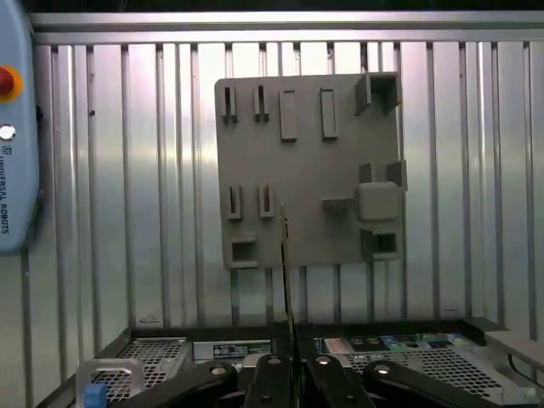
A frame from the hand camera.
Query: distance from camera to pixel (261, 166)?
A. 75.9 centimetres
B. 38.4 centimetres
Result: B. 38.4 centimetres
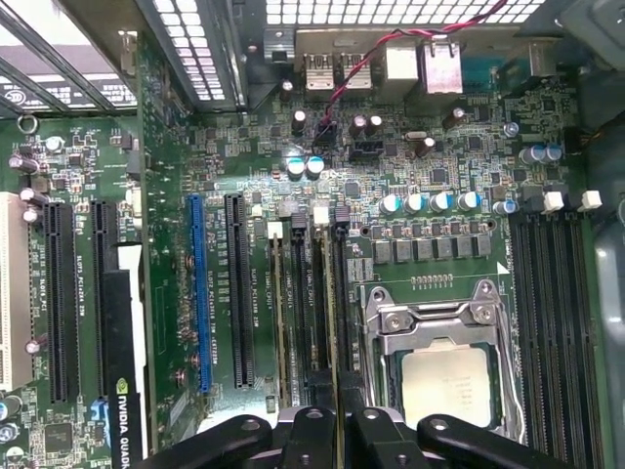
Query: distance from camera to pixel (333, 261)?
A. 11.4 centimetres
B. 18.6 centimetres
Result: B. 18.6 centimetres
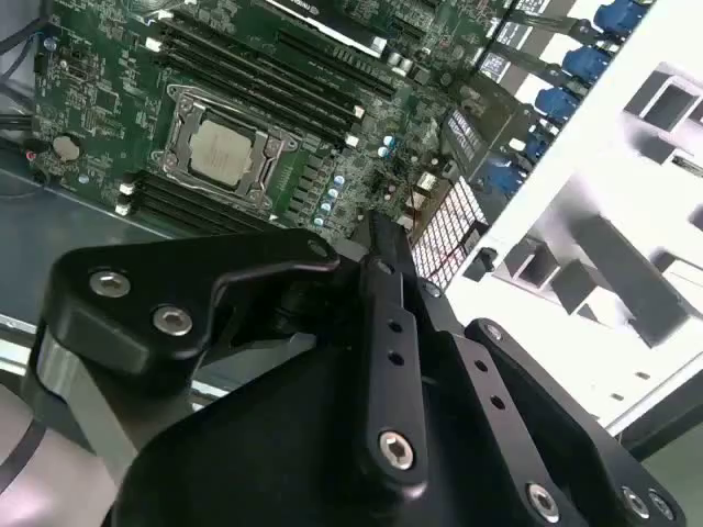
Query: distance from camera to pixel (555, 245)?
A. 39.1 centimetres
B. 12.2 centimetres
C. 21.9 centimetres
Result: A. 39.1 centimetres
